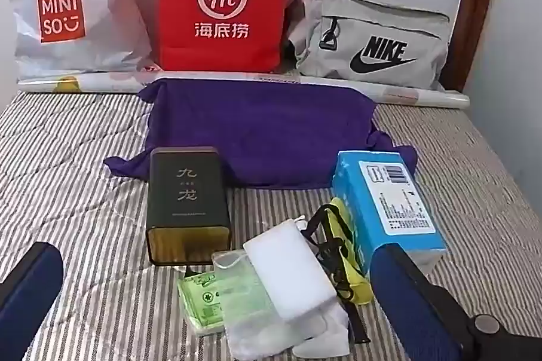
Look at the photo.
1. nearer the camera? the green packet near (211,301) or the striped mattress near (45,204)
the green packet
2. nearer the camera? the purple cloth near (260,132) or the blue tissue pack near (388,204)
the blue tissue pack
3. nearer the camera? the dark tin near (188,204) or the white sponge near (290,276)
the white sponge
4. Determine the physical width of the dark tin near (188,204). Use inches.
3 inches
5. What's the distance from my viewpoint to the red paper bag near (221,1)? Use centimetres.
61 centimetres
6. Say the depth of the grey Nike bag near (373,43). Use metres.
0.63 metres
